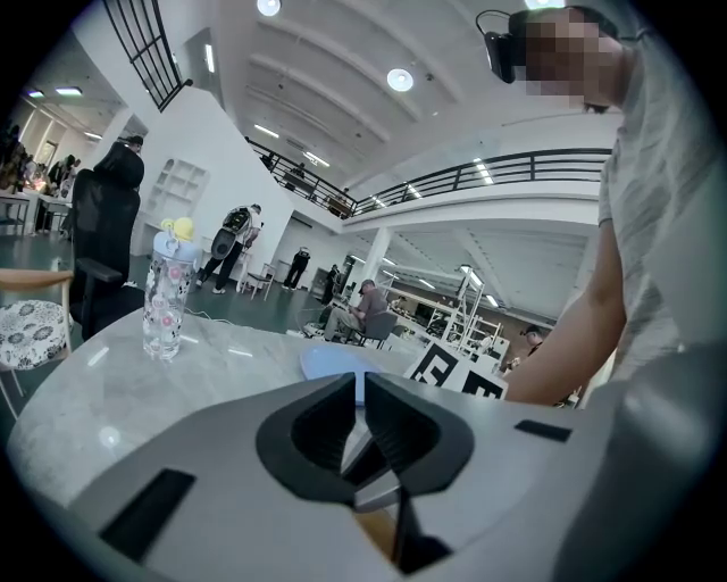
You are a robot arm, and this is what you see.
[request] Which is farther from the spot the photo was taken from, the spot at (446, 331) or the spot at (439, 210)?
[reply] the spot at (439, 210)
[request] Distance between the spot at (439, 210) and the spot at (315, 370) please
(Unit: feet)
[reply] 9.5 ft
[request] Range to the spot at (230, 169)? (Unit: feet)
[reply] 8.3 ft
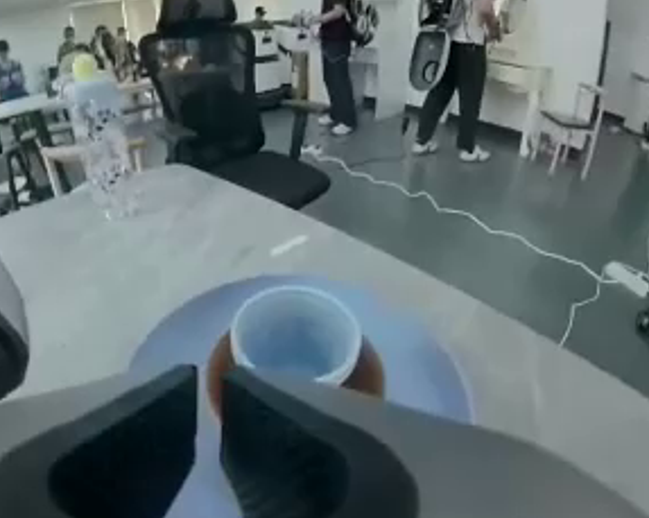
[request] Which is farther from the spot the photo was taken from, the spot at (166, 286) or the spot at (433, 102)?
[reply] the spot at (433, 102)
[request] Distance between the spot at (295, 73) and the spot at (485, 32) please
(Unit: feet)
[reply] 7.7 ft
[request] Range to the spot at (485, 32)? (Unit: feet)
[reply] 6.9 ft
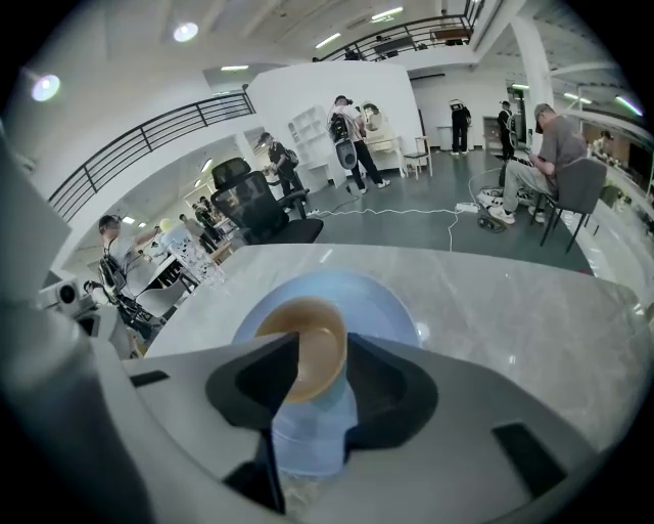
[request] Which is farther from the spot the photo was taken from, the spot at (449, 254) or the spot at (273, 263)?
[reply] the spot at (273, 263)
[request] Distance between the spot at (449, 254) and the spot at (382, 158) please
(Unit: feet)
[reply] 11.7 ft
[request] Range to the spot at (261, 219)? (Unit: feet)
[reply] 4.1 ft
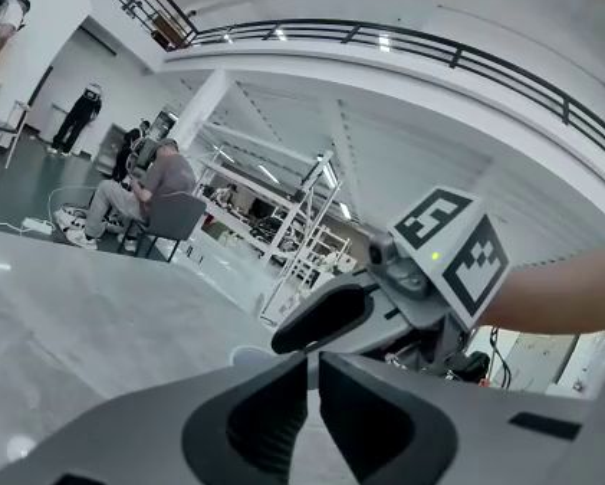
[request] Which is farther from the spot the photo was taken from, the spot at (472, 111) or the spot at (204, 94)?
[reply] the spot at (204, 94)
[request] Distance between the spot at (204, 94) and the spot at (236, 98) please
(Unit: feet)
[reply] 3.7 ft
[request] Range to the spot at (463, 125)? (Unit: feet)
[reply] 4.5 ft
